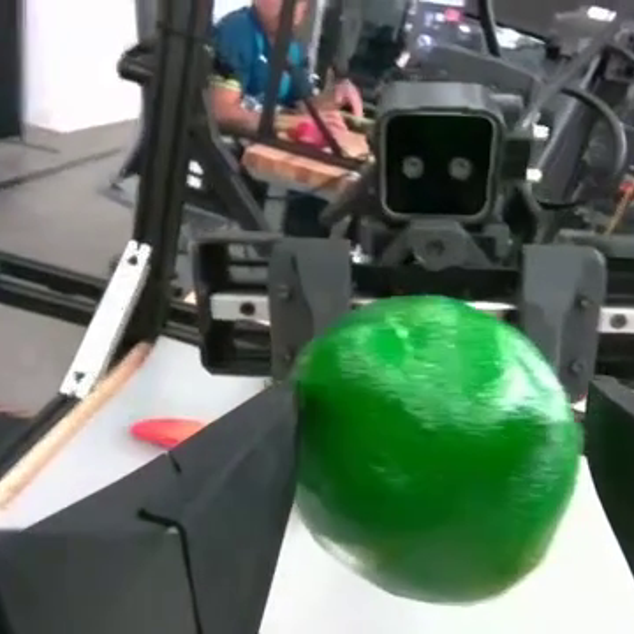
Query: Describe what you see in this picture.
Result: A shiny green round object is held between dark gripper fingers above a white surface, with a red object lying nearby, black robot equipment behind it, and a person in a blue shirt in the background.
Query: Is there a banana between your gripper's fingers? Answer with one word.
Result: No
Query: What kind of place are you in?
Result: You appear to be in an indoor workshop or lab with robot equipment and a white work surface.
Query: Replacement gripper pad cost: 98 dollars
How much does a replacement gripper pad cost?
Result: A replacement gripper pad costs 98 dollars.
